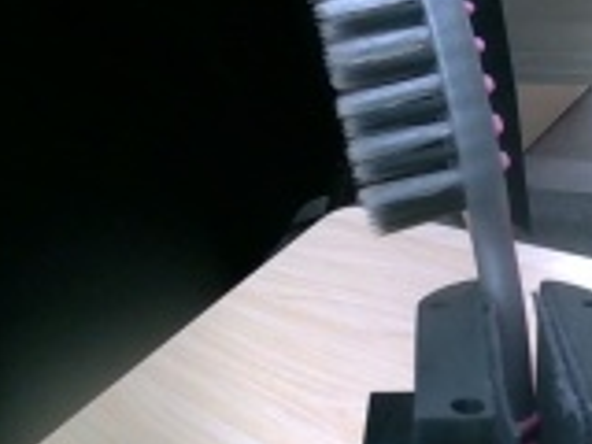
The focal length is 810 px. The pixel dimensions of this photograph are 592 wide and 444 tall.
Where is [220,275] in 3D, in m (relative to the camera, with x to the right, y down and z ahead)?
(-0.134, 0.103, 1.540)

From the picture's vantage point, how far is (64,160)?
131.6cm

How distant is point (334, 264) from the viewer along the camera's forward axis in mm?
606

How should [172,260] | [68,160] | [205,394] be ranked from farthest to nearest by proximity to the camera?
[172,260] → [68,160] → [205,394]

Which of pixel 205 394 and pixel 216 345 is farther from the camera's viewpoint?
pixel 216 345

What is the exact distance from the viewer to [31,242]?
129.3 centimetres

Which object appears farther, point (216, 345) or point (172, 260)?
point (172, 260)

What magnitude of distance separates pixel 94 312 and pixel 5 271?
0.529 feet

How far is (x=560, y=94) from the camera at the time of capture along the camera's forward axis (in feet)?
6.53

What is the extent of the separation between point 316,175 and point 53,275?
1.883 ft

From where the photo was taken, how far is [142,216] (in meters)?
1.41

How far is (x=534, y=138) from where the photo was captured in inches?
77.14

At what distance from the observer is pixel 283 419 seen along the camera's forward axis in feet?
1.58

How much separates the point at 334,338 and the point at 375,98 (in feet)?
1.47

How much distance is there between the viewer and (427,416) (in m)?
0.07

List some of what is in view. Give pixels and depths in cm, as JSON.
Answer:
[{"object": "toothbrush", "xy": [471, 153], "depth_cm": 8.9}]

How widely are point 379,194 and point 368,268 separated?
0.49 meters

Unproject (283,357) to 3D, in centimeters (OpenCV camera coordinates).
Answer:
(-0.7, 8.9, 53.3)
